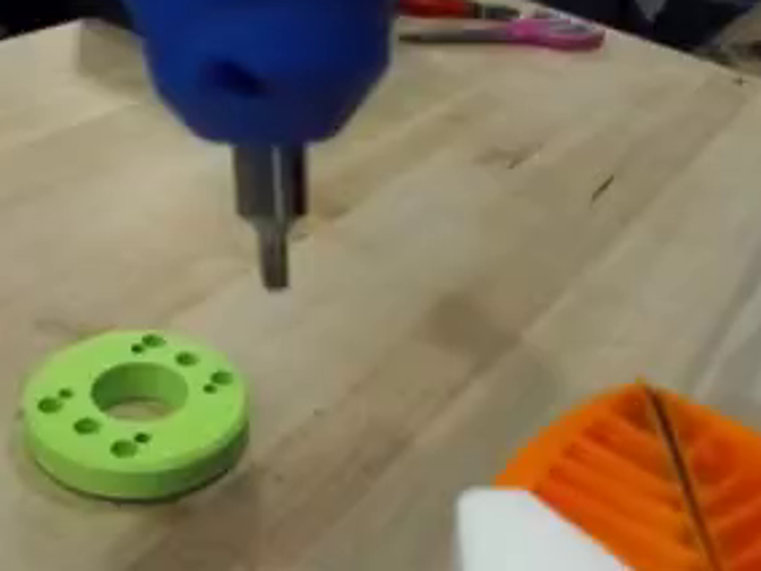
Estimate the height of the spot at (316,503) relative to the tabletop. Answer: It's 0.0 inches up.
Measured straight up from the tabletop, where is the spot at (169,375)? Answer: Its height is 0.7 inches.
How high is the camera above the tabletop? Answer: It's 11.1 inches up.
